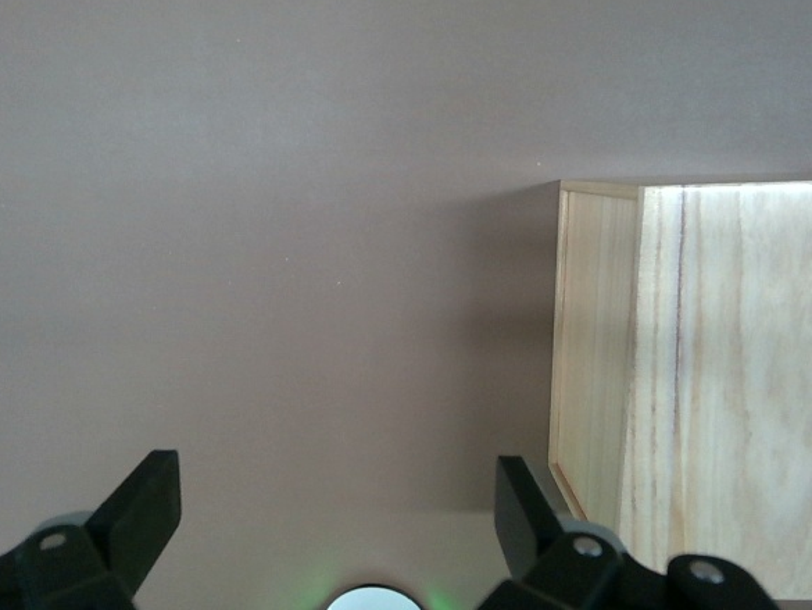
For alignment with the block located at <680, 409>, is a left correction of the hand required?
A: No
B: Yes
A: No
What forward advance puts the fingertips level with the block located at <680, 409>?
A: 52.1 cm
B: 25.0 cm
B: 25.0 cm
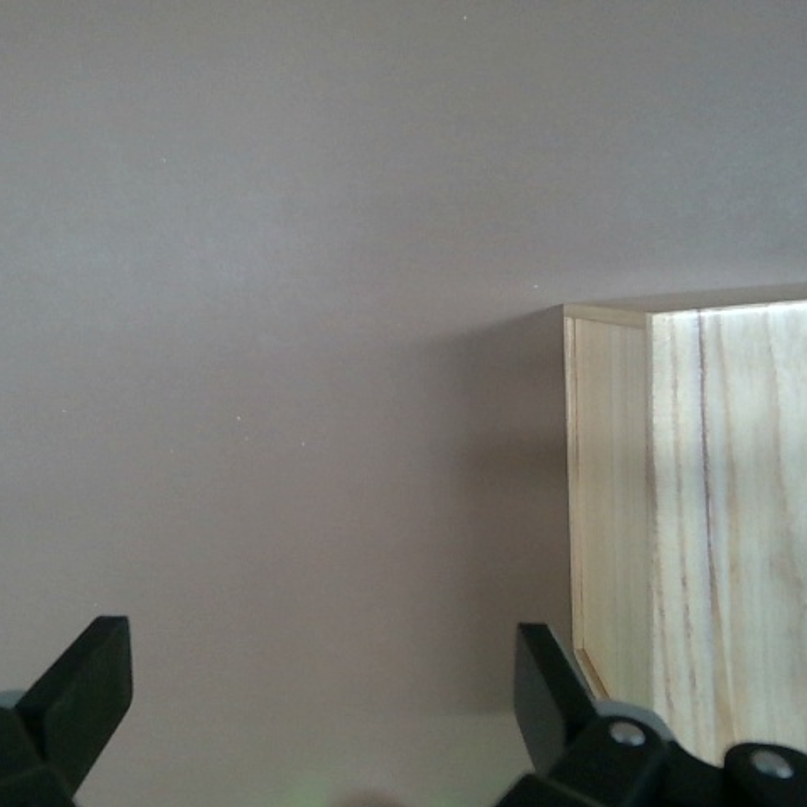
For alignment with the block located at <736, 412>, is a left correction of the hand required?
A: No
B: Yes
A: No
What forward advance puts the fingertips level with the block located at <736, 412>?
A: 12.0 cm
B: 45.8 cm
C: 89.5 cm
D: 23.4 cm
D: 23.4 cm
